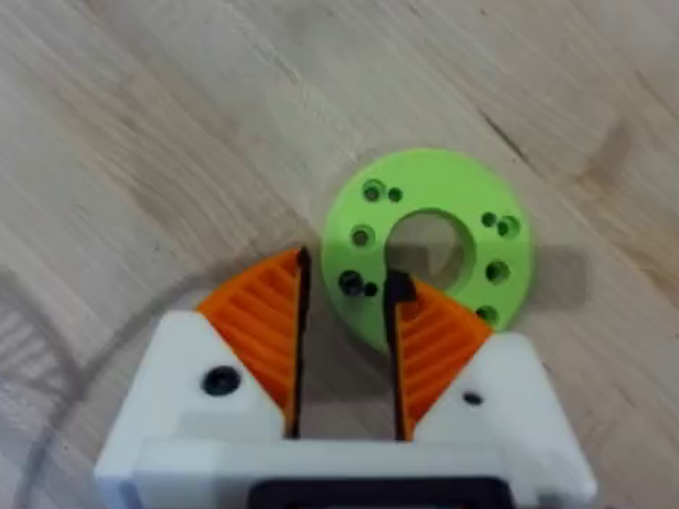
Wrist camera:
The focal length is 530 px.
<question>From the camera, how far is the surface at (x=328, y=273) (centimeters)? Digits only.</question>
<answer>20.7</answer>
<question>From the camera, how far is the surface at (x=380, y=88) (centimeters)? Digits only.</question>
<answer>23.3</answer>
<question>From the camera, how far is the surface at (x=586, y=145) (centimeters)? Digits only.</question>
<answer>23.8</answer>
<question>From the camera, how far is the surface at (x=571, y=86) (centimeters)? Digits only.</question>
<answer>23.8</answer>
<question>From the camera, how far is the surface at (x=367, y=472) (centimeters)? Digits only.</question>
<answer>10.8</answer>
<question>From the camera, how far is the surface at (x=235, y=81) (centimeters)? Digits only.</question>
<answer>23.0</answer>
